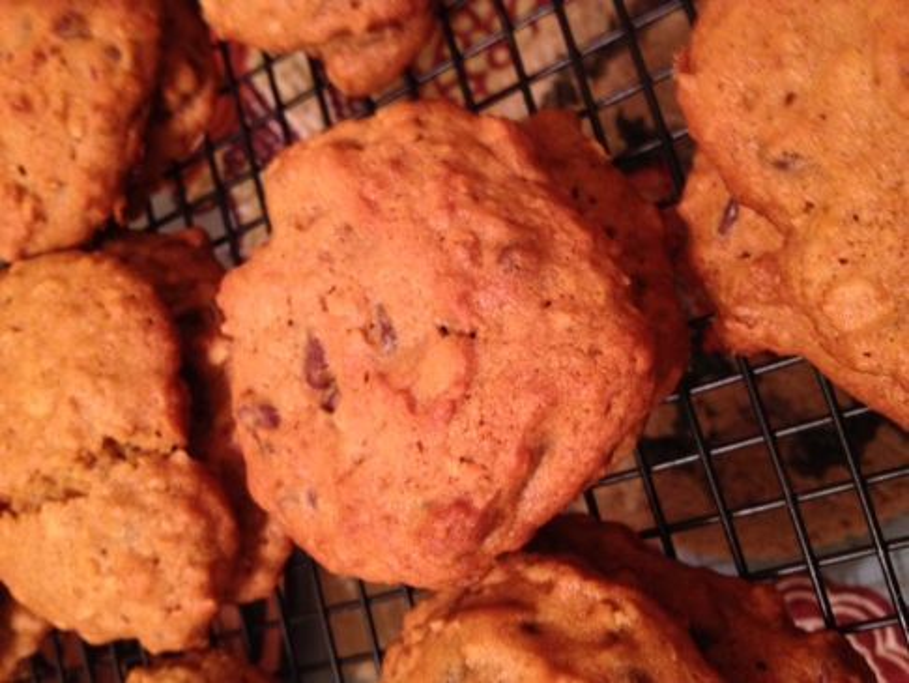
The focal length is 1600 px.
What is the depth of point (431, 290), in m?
0.220
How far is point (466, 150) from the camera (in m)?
0.231
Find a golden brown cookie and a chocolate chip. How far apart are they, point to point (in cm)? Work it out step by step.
Golden brown cookie: at (429, 347), depth ≈ 22.1 cm
Chocolate chip: at (320, 375), depth ≈ 23.0 cm
Gap across the image ≈ 1.6 cm
Depth gap = 23.0 - 22.1 = 0.9 cm
Distance = sqrt(gap across the image^2 + depth gap^2) = sqrt(1.6^2 + 0.9^2) = 1.8 cm
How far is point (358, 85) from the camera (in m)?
0.262
